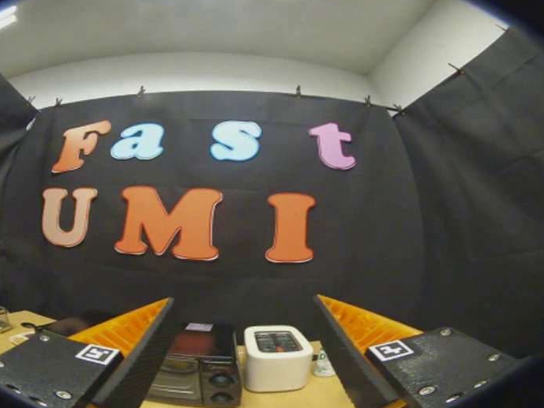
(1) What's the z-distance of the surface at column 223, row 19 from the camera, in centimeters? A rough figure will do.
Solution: approximately 143 cm
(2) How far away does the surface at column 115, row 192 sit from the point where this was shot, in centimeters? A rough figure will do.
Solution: approximately 79 cm
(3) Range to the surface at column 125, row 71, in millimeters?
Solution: approximately 1514 mm
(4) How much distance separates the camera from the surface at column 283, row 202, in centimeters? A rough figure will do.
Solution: approximately 87 cm
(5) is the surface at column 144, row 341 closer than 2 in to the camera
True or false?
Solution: false
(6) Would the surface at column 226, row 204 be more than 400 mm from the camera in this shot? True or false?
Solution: true
